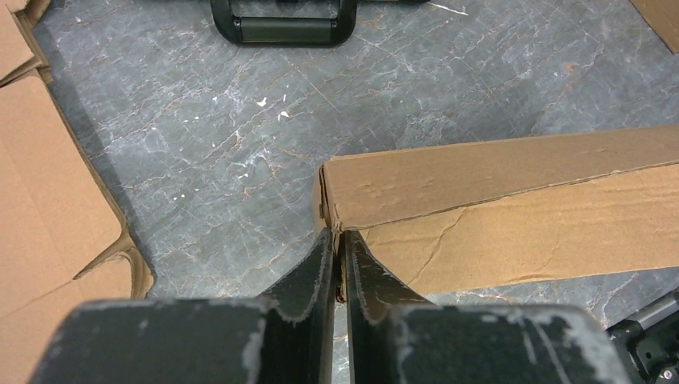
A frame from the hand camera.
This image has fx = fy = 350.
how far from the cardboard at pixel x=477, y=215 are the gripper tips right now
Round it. 3 in
